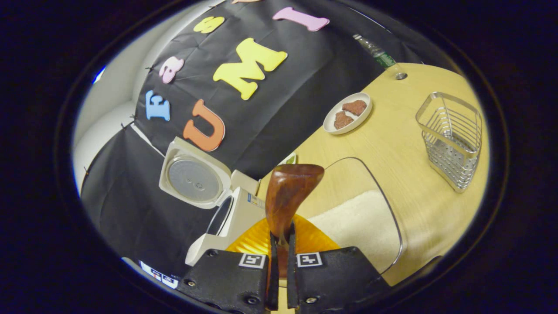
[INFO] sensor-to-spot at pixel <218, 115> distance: 694 millimeters
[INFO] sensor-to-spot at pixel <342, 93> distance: 548 millimeters
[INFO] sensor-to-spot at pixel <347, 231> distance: 179 millimeters
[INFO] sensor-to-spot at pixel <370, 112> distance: 343 millimeters
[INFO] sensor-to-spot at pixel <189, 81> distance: 579 millimeters
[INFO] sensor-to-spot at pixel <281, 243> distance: 92 millimeters
